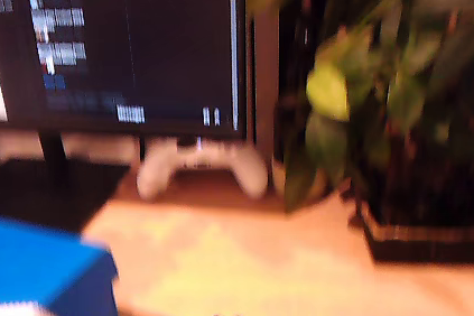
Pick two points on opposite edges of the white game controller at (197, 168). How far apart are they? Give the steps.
Real span: about 15.6 cm
Opposite edges: (137, 169), (265, 168)
Span in pixels = sqrt((265 - 137)^2 + (169 - 168)^2) = 128 px
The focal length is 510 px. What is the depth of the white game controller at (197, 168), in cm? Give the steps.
Distance = focal length * real span / span in pixels = 510 * 15.6 / 128 = 62.2 cm
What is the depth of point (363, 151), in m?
0.47
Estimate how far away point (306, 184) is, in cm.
56.3
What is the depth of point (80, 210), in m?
0.60
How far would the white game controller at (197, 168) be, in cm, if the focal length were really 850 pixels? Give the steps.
Distance = focal length * real span / span in pixels = 850 * 15.6 / 128 = 103.6 cm
